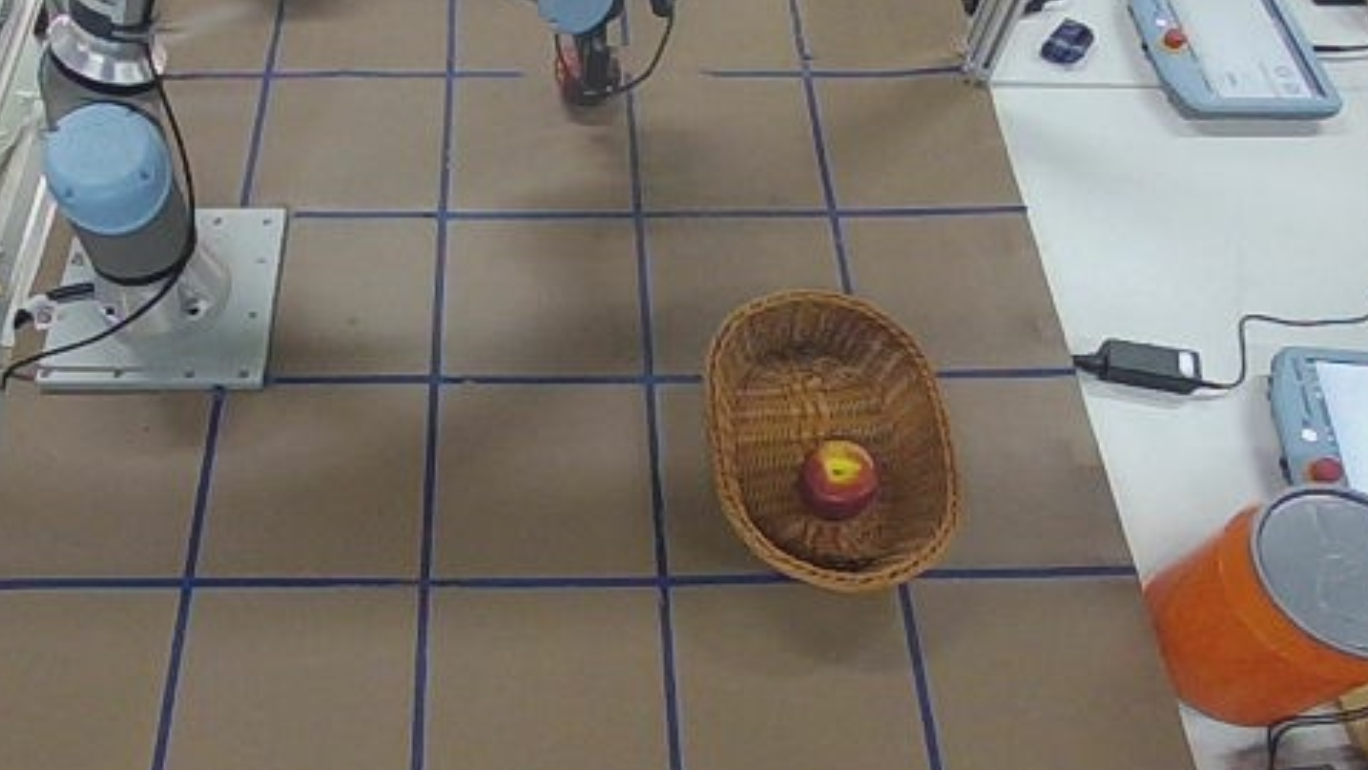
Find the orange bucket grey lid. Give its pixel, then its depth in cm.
(1295, 605), 90.9 cm
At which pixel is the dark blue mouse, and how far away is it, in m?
(1071, 41), 1.527 m
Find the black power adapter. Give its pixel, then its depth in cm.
(1123, 362), 125.9 cm
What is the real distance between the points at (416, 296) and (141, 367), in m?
0.318
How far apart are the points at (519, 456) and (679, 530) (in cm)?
18.8
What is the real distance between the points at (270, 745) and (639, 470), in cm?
45.8
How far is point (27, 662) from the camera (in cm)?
102.5
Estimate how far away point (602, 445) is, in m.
1.143
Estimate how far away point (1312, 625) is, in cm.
90.2
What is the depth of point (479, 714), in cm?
99.8
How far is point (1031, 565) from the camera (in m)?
1.063
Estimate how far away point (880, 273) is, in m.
1.251
